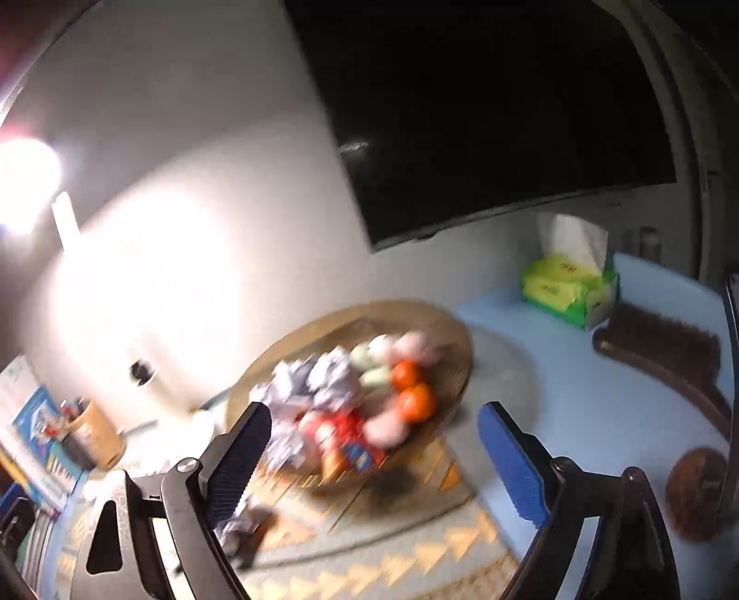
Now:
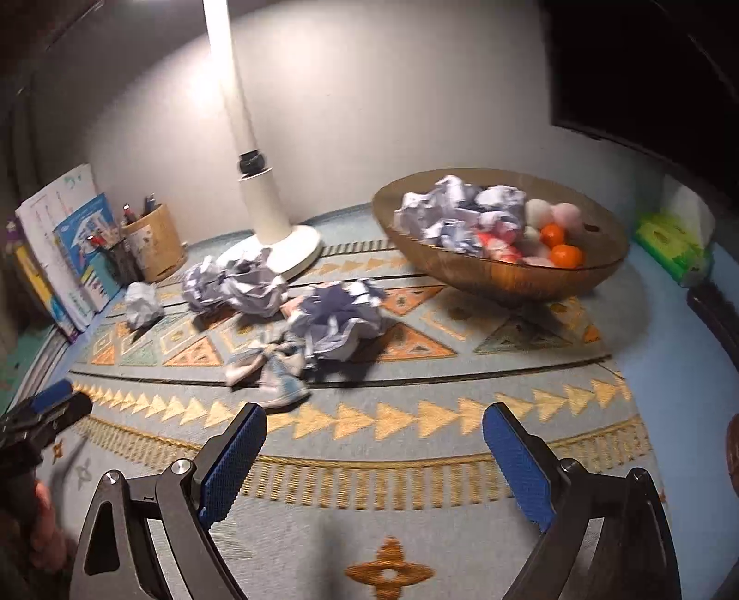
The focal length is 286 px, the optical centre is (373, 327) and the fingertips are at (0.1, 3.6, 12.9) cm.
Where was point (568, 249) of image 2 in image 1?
[415, 390]
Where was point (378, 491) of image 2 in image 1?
out of view
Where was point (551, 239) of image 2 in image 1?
[400, 381]
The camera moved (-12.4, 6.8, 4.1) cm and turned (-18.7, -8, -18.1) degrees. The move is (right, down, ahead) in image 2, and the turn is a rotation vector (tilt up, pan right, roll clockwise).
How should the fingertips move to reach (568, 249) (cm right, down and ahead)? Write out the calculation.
In image 1: (415, 390)
Lens distortion: too large to triangulate
Depth by eye ~ 22.0 cm
Right of the camera ~ 18.8 cm
Down from the camera ~ -7.6 cm
Offset = (right, down, depth) - fingertips = (18.8, -7.6, 22.0) - (0.1, 3.6, 12.9) = (18.7, -11.2, 9.1) cm
Is that point where the fingertips would close? no
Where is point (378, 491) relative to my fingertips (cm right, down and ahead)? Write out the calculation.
In image 1: out of view, so can't triangulate
Depth by eye ~ 14.2 cm
Right of the camera ~ 0.3 cm
Down from the camera ~ 9.2 cm
Offset = (right, down, depth) - fingertips = (0.3, 9.2, 14.2) - (0.1, 3.6, 12.9) = (0.2, 5.6, 1.3) cm
Is that point where the fingertips would close? no
